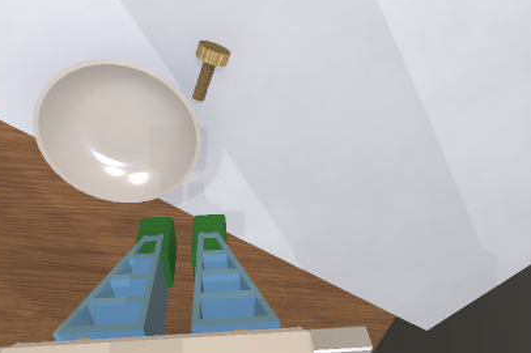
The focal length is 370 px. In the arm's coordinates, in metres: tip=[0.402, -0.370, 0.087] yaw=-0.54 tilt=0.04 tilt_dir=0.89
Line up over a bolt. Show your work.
Bolt: pixel (211, 59)
Going straight down, the gripper lands at: (197, 93)
Offset right in the image: about 0.010 m
Offset up in the image: about 0.027 m
Image right, in the arm's axes = (cos(yaw), sin(yaw)) = (cos(-0.54), sin(-0.54)) = (0.858, -0.514)
Image up, in the arm's axes = (-sin(yaw), cos(yaw)) = (0.514, 0.858)
Move = offset right * image right + offset up * image up = 0.010 * (0.858, -0.514) + 0.027 * (0.514, 0.858) = (0.022, 0.018) m
Goal = tip + move = (0.402, -0.370) + (0.022, 0.018) = (0.424, -0.352) m
Distance to move = sqrt(0.022^2 + 0.018^2) = 0.028 m
Lined up to begin with (within 0.02 m)? 0.028 >= 0.02, so no
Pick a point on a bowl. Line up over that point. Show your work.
Bowl: pixel (117, 131)
Going straight down, the gripper lands at: (197, 93)
Offset right in the image: about -0.055 m
Offset up in the image: about -0.023 m
Image right, in the arm's axes = (cos(yaw), sin(yaw)) = (cos(-0.54), sin(-0.54)) = (0.858, -0.514)
Image up, in the arm's axes = (-sin(yaw), cos(yaw)) = (0.514, 0.858)
Move = offset right * image right + offset up * image up = -0.055 * (0.858, -0.514) + (-0.023) * (0.514, 0.858) = (-0.059, 0.009) m
Goal = tip + move = (0.402, -0.370) + (-0.059, 0.009) = (0.343, -0.361) m
Distance to move = sqrt((-0.059)^2 + 0.009^2) = 0.060 m
Lined up to begin with (within 0.02 m)? 0.060 >= 0.02, so no
